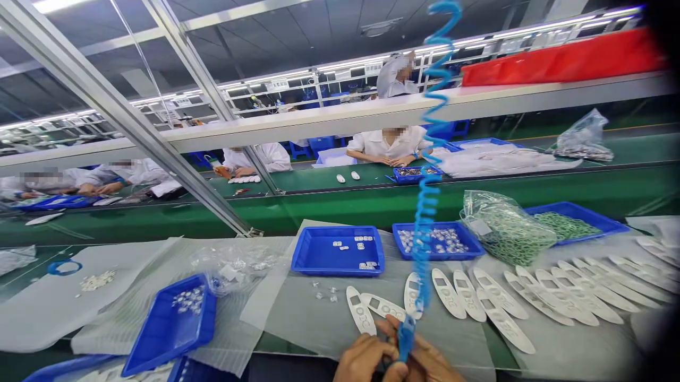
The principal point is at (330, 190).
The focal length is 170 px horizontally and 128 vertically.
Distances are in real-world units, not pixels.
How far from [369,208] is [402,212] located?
0.246m

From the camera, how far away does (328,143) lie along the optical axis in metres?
3.227

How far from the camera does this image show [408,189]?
1.449 m

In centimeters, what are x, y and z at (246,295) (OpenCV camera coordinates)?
(-22.9, 37.9, 45.2)

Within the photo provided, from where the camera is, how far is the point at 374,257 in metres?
0.507

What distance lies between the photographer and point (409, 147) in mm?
1104

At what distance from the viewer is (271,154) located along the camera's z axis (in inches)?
48.83

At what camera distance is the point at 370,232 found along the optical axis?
565 mm

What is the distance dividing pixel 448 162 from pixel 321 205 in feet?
2.807

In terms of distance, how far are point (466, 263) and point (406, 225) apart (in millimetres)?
192

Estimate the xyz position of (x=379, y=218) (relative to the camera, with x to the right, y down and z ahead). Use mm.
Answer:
(337, 255, 1140)

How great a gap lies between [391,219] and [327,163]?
1.001 metres

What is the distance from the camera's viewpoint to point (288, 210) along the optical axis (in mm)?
1035

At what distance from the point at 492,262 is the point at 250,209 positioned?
1.607m

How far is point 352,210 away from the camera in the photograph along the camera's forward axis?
3.932 ft

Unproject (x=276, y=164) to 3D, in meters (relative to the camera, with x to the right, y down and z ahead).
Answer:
(-0.409, -0.261, 1.254)

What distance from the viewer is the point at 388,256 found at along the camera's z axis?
51.5 centimetres

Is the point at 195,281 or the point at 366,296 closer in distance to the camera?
the point at 366,296

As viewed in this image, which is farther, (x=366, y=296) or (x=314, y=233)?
(x=314, y=233)

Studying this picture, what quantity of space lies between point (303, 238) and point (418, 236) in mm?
373
